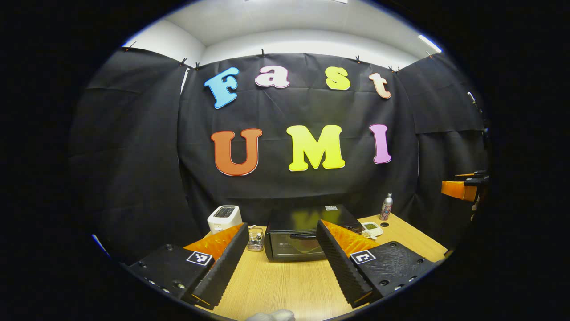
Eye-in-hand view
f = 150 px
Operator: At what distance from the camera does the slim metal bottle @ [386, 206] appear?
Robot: 23.0 in from the camera.
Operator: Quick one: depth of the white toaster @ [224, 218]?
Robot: 20.6 in or so.
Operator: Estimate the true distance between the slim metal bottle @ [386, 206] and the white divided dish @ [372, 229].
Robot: The distance is about 6.6 in.
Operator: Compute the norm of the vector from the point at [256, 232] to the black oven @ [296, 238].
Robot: 11.9 in
